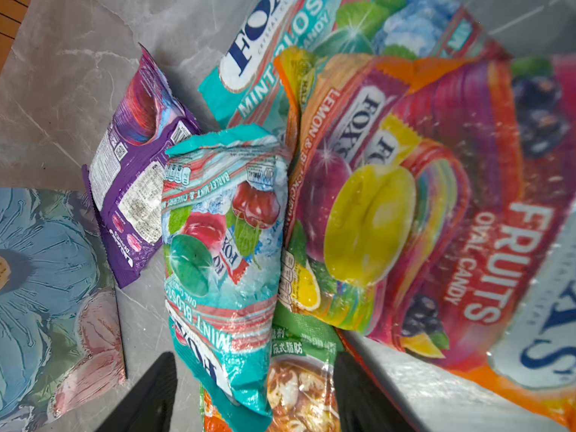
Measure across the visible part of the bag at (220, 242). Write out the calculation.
Real span ~ 15.1 cm
Edges: (210, 394), (229, 129)
Span in pixels = sqrt((229 - 210)**2 + (394 - 129)**2) = 266 px
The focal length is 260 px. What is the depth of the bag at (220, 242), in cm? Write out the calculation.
Distance = focal length * real span / span in pixels = 260 * 15.1 / 266 = 14.8 cm
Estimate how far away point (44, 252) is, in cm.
23.8
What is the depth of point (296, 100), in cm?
11.8
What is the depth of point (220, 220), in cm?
15.2
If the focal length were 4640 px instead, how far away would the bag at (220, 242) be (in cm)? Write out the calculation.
Distance = focal length * real span / span in pixels = 4640 * 15.1 / 266 = 263.4 cm
